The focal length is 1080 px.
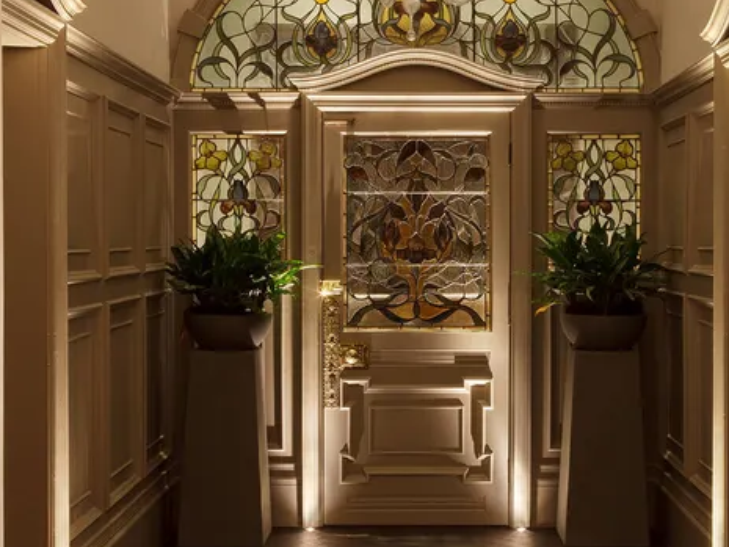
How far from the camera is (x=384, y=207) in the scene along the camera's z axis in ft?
19.2

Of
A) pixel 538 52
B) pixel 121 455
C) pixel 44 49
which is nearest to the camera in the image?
pixel 44 49

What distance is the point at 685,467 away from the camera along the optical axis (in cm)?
510

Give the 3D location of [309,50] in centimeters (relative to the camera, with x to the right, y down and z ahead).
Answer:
(-30, -123, 594)

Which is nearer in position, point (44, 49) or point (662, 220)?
point (44, 49)

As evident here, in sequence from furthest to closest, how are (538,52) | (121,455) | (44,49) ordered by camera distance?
(538,52), (121,455), (44,49)

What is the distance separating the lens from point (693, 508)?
195 inches

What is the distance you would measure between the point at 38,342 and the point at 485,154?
2.82 metres

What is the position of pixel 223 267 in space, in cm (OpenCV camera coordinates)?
(-68, -3, 529)

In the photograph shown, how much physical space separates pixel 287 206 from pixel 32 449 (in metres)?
2.42

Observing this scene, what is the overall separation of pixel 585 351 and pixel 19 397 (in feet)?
9.05

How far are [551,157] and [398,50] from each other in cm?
101

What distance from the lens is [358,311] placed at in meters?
5.88

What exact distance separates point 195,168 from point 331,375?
1352 mm

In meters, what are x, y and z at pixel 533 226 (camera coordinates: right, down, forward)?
(0.92, -0.26, 5.82)

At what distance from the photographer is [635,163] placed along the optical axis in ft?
19.1

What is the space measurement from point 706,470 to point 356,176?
235 cm

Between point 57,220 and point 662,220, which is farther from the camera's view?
point 662,220

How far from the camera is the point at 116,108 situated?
4824mm

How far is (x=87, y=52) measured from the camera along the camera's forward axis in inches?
167

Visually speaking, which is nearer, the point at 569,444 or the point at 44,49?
the point at 44,49

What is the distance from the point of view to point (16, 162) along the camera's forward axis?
3772 mm

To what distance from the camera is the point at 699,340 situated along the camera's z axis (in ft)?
16.2
